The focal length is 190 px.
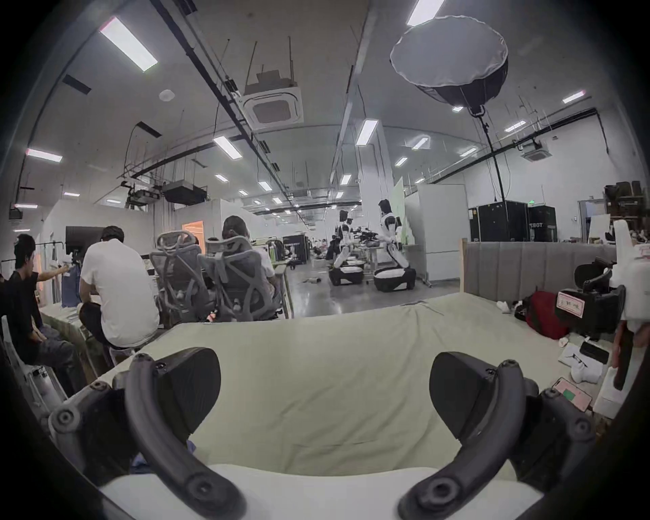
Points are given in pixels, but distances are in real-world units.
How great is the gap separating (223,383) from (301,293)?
10.666ft

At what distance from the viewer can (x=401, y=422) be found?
12.60 inches

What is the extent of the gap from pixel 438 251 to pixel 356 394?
319.5 centimetres

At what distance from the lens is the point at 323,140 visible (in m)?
6.276

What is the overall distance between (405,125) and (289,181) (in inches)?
209.84

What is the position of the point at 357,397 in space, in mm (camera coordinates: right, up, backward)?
(88, -375, -437)

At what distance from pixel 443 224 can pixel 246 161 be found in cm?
661.3

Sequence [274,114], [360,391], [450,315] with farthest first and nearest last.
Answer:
[274,114]
[450,315]
[360,391]

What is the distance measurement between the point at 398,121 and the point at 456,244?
515.7 cm

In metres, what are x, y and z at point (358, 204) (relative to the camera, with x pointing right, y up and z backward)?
(1.299, 2.215, -7.403)

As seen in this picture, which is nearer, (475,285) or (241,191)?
(475,285)

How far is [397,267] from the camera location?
3.277 meters

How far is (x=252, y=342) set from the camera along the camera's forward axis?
0.811 metres

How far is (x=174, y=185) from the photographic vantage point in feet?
15.603

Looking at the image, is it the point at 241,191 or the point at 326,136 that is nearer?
the point at 326,136

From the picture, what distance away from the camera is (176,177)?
520.1 cm

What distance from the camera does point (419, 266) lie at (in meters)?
3.365

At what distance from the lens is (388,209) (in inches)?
121.96

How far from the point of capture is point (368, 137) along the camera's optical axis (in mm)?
4036

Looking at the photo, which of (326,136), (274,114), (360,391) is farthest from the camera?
(326,136)

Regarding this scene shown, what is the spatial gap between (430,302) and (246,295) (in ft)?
4.221

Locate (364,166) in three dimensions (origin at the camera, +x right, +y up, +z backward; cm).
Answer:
(128.4, 311.5, -583.6)

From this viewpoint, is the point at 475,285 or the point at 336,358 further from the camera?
the point at 475,285
